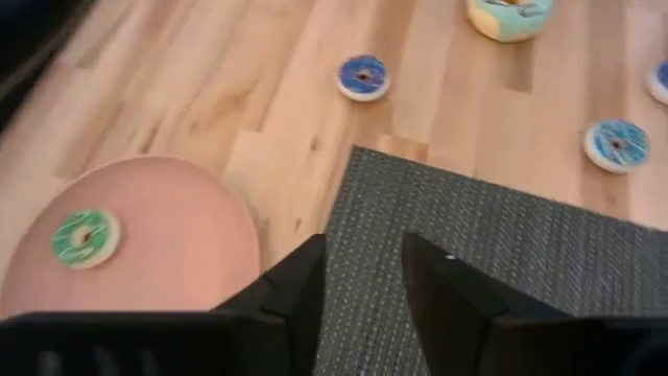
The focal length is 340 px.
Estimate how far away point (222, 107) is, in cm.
33.1
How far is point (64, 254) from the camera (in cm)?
26.2
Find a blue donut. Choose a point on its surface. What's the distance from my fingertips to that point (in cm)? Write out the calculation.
Where the fingertips would meet: pixel (367, 251), depth ~ 11.0 cm
Blue donut: pixel (362, 72), depth ~ 32.2 cm
Forward = object depth - fingertip depth = 32.2 - 11.0 = 21.2 cm
Right of the fingertips ~ 1.5 cm
Down from the fingertips ~ -13.3 cm
Total distance = sqrt(forward**2 + right**2 + down**2) = sqrt(21.2**2 + 1.5**2 + (-13.3)**2) = 25.1 cm
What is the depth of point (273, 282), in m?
0.072
